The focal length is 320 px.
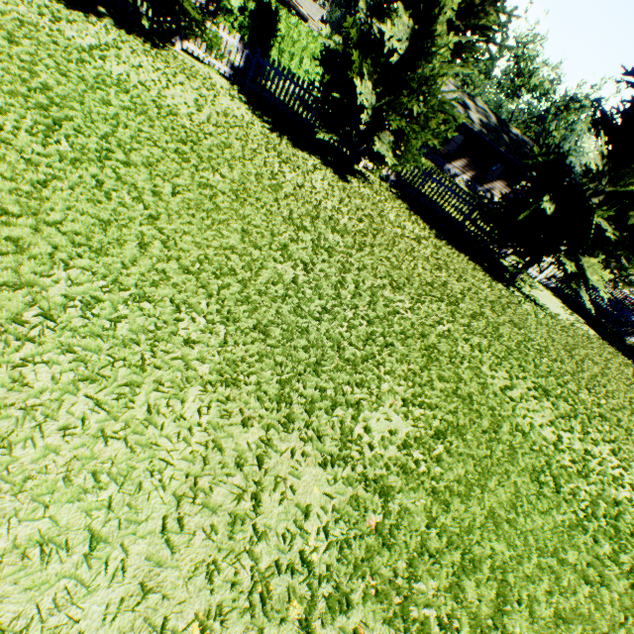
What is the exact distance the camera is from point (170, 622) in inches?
66.5

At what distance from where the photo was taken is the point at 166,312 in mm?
3012

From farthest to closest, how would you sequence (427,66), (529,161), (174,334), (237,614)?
(529,161) > (427,66) > (174,334) > (237,614)

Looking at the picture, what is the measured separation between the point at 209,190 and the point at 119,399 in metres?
3.86

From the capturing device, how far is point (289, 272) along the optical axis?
15.2 ft

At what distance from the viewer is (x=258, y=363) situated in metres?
3.07

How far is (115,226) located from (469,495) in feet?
15.4

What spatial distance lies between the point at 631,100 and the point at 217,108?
11.7 meters

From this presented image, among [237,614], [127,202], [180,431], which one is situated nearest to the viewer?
[237,614]

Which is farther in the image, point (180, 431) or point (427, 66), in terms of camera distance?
point (427, 66)

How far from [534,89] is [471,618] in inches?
2562

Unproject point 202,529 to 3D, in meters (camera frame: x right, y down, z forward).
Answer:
(-0.73, 1.36, 2.03)

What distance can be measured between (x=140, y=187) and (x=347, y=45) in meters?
6.87

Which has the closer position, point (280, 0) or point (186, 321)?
point (186, 321)

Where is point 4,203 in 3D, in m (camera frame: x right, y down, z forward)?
(-2.90, -1.05, 2.95)

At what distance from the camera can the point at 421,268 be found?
7.74 metres

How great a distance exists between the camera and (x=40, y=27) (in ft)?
20.1

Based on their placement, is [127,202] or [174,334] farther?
[127,202]

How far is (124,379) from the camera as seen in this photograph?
243 centimetres

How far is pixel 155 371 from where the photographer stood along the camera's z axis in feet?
8.50

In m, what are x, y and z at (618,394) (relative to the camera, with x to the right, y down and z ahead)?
(8.41, 2.17, 8.84)

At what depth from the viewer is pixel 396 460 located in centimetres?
316

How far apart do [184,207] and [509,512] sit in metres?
5.38
